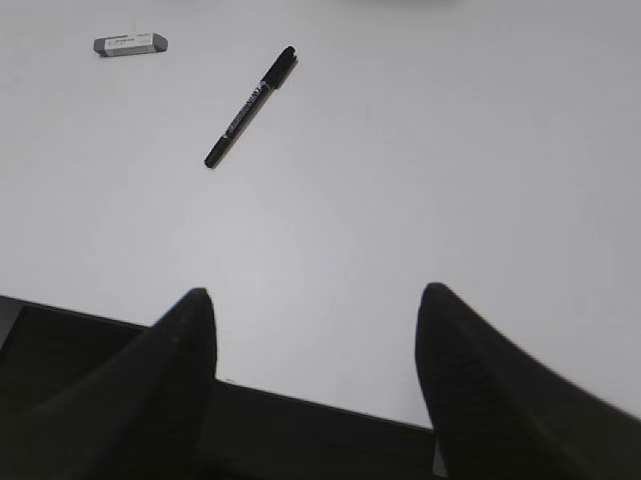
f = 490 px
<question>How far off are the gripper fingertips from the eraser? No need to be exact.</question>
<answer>Around 41 centimetres, I'd say.</answer>
